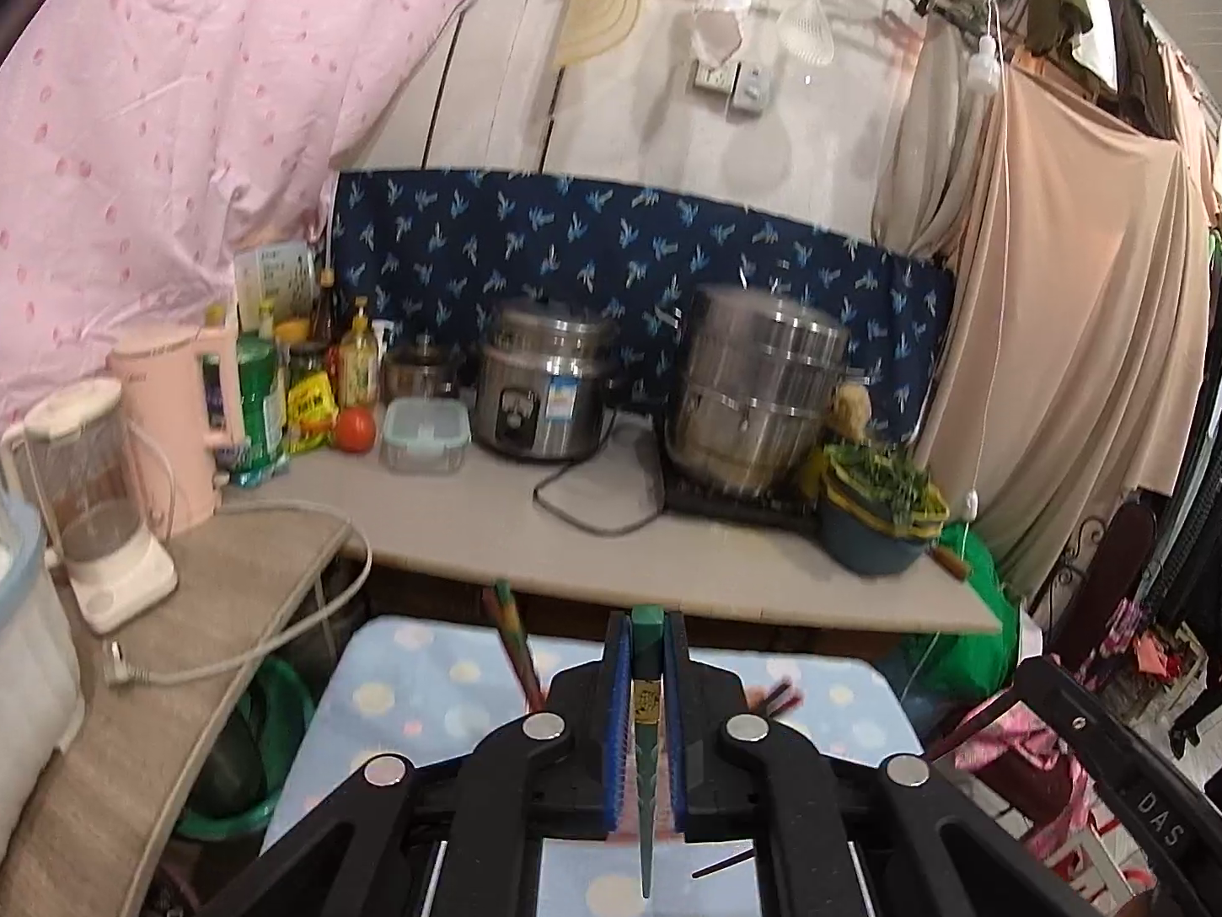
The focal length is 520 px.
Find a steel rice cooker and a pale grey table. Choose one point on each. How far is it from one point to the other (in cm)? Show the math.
Steel rice cooker: pixel (544, 394), depth ≈ 83.3 cm
Pale grey table: pixel (511, 533), depth ≈ 71.0 cm
Gap in the image plane ≈ 21.9 cm
Depth gap = 83.3 − 71.0 = 12.3 cm
Straight-line distance = √(gap in the image plane² + depth gap²) = √(21.9² + 12.3²) = 25.1 cm
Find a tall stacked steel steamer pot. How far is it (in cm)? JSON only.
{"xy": [759, 390], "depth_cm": 76.7}
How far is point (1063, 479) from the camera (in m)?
1.029
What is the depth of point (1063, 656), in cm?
102.8
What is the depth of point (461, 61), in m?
0.844
